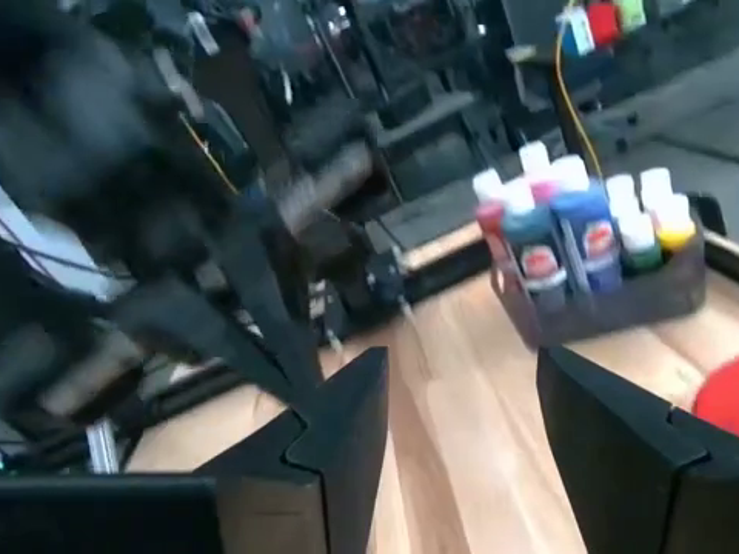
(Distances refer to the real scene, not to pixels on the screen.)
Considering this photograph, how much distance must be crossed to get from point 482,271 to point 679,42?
143.77 inches

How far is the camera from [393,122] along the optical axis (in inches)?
42.76

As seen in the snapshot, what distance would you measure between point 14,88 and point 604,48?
226.5 cm

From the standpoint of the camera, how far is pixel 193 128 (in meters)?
0.198

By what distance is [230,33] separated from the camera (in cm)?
50.5

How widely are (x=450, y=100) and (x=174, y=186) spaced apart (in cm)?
101.7

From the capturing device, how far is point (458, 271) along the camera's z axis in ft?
2.265

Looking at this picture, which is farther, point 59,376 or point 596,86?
point 596,86

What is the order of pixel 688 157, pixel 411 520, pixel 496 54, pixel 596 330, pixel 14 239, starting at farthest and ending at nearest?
pixel 496 54 → pixel 688 157 → pixel 14 239 → pixel 596 330 → pixel 411 520

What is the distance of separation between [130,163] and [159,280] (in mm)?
44

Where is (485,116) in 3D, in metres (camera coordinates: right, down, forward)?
(0.881, -1.215, 3.696)

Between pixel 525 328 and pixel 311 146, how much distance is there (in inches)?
13.53

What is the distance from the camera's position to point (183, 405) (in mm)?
735

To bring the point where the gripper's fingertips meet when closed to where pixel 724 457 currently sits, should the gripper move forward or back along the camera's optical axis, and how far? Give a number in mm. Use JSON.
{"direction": "back", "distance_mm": 52}

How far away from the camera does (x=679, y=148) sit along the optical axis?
2.568 metres

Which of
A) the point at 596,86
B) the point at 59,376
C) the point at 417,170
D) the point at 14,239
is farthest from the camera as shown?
the point at 417,170

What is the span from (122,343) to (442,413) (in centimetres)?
33.9

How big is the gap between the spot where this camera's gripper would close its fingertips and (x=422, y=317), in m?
0.550

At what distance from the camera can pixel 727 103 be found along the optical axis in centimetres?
277.5

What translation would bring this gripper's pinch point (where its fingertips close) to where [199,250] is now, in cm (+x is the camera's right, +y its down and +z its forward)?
(-8.7, -2.9, 9.3)

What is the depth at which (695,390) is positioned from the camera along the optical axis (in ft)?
1.201

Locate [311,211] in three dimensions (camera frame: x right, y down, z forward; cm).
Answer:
(-2.5, -2.9, 22.3)

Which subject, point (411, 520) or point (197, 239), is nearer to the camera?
point (197, 239)

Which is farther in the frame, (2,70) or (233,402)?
(233,402)

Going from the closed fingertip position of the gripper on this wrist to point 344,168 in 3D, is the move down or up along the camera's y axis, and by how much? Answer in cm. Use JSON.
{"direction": "up", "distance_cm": 6.7}

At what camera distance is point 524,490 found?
14.51 inches

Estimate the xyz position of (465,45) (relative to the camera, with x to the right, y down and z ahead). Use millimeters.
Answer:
(689, -1653, 3497)
